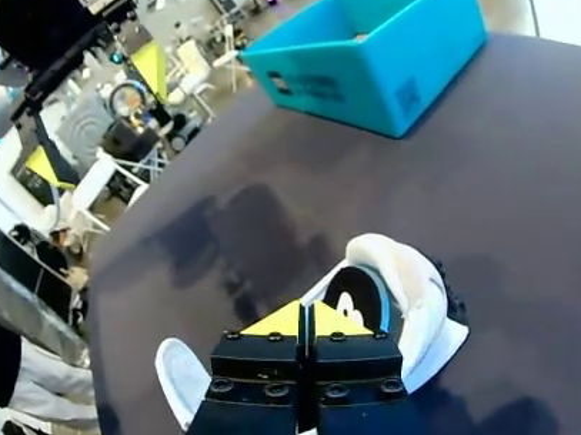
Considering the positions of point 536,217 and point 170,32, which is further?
point 170,32

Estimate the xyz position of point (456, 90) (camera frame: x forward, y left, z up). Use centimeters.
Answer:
(35.3, -23.5, 17.8)

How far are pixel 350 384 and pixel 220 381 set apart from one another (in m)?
0.035

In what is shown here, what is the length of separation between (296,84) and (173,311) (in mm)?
403

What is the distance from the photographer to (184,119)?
10.413 feet

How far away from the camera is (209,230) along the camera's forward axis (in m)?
0.472

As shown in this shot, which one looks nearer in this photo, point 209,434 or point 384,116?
point 209,434

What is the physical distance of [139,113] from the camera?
262.9 centimetres

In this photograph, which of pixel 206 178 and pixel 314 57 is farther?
pixel 206 178

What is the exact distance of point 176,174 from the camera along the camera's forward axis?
2.334 feet

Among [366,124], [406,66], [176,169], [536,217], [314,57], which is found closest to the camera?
[536,217]

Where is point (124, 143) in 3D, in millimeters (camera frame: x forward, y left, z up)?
(2185, 1392, 587)

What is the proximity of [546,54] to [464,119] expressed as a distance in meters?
0.214

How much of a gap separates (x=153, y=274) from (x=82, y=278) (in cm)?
303.3

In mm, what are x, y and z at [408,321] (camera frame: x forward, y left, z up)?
(135, -58, -53)

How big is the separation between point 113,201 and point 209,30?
4319 mm

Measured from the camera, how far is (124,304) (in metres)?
0.487

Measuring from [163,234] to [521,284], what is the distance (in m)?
0.573

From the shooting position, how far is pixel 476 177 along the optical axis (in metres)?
0.266

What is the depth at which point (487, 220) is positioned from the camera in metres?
0.235

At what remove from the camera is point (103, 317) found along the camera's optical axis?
0.507 m

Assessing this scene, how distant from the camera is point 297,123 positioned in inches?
20.78

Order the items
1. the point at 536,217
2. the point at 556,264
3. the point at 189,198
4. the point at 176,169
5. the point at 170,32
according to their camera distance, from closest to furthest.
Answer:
the point at 556,264
the point at 536,217
the point at 189,198
the point at 176,169
the point at 170,32
